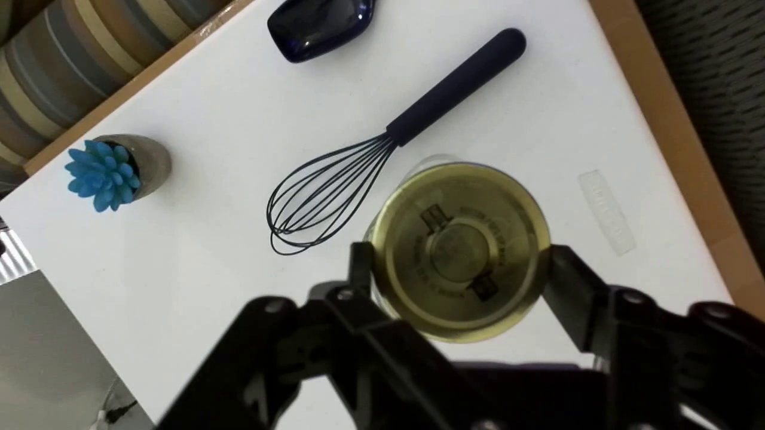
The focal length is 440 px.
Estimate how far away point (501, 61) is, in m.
0.336
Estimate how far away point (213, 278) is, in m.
0.461
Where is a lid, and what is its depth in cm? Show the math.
Position in the image: (461, 235)
Endpoints: (452, 164), (470, 341)
Size in the image = sqrt((470 - 452)**2 + (341 - 164)**2) = 178 px
Actual size ~ 6.4 cm
Distance = focal length * actual size / size in the image = 440 * 6.4 / 178 = 15.8 cm
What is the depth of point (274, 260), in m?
0.439
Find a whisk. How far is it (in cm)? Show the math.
Position in the image: (320, 194)
Endpoints: (270, 241), (507, 28)
Size in the image = sqrt((507 - 270)**2 + (241 - 28)**2) = 319 px
Actual size ~ 28.2 cm
Distance = focal length * actual size / size in the image = 440 * 28.2 / 319 = 38.9 cm
